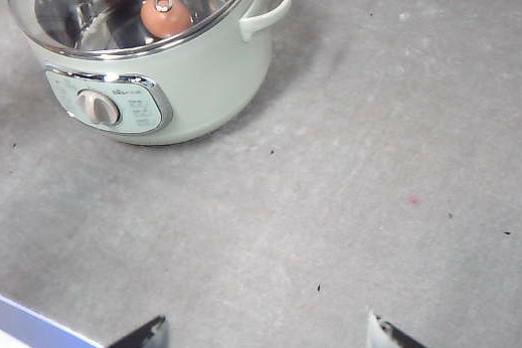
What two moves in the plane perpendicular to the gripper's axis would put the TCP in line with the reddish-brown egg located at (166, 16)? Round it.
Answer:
Left: 11 centimetres, up: 12 centimetres
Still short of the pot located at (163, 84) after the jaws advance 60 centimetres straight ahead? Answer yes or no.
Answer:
No
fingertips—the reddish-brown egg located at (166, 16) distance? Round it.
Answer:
45 centimetres
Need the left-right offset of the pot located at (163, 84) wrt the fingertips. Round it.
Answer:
Left: 10 centimetres
